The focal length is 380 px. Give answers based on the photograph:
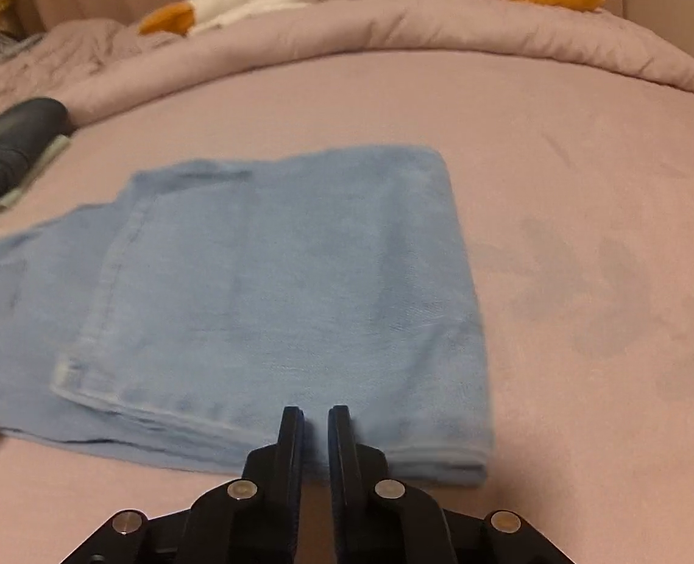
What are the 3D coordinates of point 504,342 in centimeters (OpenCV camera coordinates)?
(7.2, 2.6, 16.1)

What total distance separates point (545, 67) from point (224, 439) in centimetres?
50.8

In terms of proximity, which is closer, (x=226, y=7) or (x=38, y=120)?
(x=38, y=120)

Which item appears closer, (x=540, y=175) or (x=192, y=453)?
(x=192, y=453)

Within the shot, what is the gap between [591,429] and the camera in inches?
5.08

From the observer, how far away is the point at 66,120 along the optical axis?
426mm

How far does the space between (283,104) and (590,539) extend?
1.363 ft

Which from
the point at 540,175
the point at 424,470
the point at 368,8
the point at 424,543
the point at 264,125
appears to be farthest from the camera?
the point at 368,8

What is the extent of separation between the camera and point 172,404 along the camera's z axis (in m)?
0.124

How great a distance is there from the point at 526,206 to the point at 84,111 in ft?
2.056

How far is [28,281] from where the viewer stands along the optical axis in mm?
179

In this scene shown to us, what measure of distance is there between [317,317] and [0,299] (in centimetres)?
22.5

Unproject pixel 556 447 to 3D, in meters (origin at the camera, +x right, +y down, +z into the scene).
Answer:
(0.088, 0.065, 0.127)

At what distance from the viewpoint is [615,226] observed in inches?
7.60

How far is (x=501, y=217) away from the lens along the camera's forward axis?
0.681 feet

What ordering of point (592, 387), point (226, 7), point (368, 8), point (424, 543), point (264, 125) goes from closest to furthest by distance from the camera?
point (424, 543), point (592, 387), point (264, 125), point (368, 8), point (226, 7)

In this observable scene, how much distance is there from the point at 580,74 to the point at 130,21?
51.77 inches

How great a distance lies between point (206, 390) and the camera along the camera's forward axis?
5.01 inches

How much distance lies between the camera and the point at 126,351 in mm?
140

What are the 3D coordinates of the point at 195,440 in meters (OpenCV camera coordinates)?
(-0.054, 0.056, 0.119)

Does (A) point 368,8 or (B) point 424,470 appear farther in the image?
(A) point 368,8

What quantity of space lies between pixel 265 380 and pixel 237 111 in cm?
34.1

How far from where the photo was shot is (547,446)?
128mm
